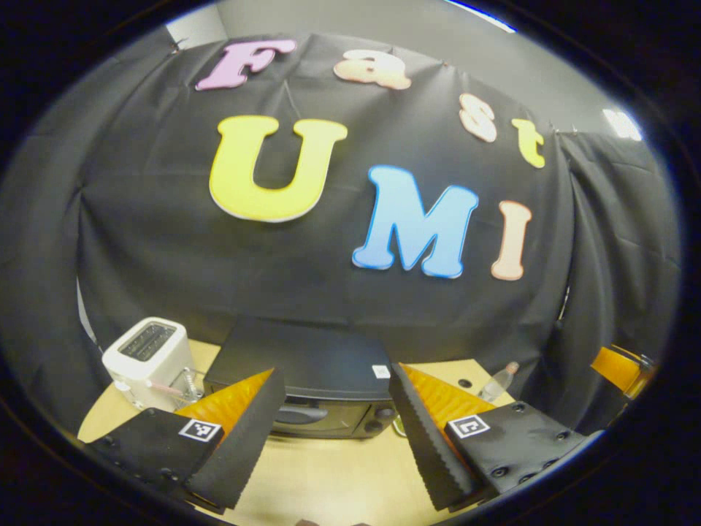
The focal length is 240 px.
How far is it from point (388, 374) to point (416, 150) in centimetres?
65.6

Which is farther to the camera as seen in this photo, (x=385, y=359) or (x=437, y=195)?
(x=437, y=195)

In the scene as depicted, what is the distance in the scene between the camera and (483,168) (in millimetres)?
649

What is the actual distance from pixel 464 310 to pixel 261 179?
31.81 inches

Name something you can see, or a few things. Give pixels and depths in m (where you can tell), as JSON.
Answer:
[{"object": "toaster", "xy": [148, 361], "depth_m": 0.262}, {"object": "counter", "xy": [331, 478]}, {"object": "electric oven", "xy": [309, 391], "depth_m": 0.287}]

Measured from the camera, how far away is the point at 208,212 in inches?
21.01

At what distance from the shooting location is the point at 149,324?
1.202ft

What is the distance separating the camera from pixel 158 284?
544 mm

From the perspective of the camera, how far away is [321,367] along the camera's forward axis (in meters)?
0.352

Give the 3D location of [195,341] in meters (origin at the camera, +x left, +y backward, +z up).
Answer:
(0.504, -0.602, -0.294)

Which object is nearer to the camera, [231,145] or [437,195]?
[231,145]

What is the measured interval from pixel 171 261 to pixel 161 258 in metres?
0.038

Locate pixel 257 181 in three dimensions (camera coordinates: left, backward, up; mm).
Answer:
(245, -555, 250)

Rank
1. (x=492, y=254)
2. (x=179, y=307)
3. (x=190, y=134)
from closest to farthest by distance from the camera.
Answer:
(x=190, y=134) → (x=179, y=307) → (x=492, y=254)

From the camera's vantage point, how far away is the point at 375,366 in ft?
1.245

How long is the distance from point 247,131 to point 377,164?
0.382 meters

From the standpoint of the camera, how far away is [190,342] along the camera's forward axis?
1.919 ft

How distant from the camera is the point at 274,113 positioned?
0.517m
